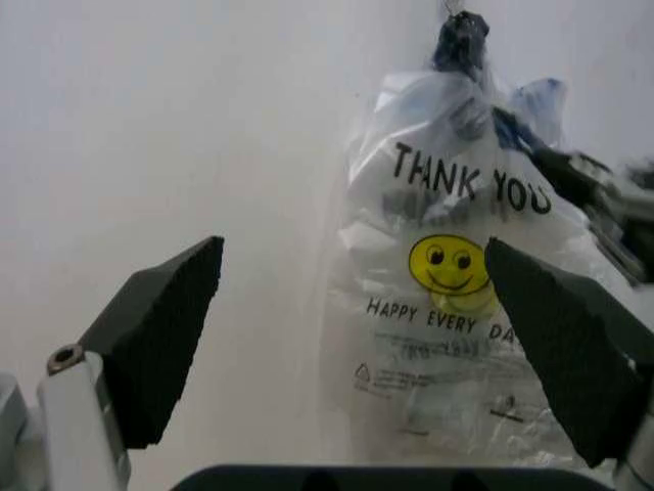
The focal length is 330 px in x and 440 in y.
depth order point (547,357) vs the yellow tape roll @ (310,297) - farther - not found
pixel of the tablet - no tablet visible
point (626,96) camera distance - 51.8 cm
